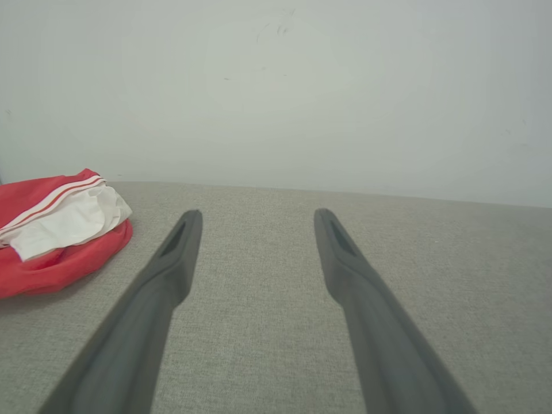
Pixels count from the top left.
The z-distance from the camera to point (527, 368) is 21.9 centimeters.
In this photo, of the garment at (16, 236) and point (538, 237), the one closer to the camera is the garment at (16, 236).
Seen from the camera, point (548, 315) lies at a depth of 26.3 centimeters.
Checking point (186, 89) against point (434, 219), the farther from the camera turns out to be point (186, 89).
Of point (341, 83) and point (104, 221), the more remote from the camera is point (341, 83).
